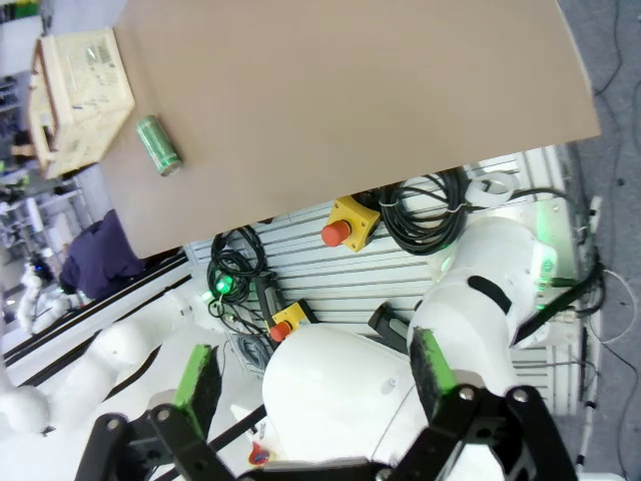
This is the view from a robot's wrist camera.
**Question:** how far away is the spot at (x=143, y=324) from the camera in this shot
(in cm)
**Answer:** Roughly 84.1 cm

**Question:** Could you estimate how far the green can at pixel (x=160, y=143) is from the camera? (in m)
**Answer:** Roughly 0.661 m

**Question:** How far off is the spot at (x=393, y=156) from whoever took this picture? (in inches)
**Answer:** Roughly 16.7 in

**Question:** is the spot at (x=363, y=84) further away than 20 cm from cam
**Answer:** Yes

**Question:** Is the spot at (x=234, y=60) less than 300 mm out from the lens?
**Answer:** No

